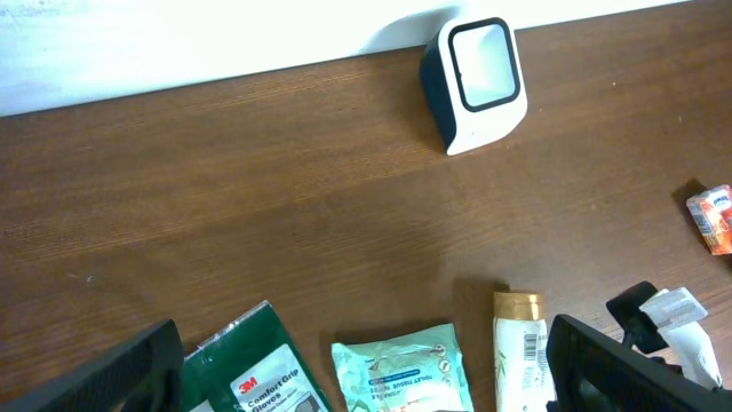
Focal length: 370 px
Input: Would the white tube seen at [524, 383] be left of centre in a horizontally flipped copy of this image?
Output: yes
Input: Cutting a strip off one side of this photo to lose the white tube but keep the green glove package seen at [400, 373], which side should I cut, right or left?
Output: right
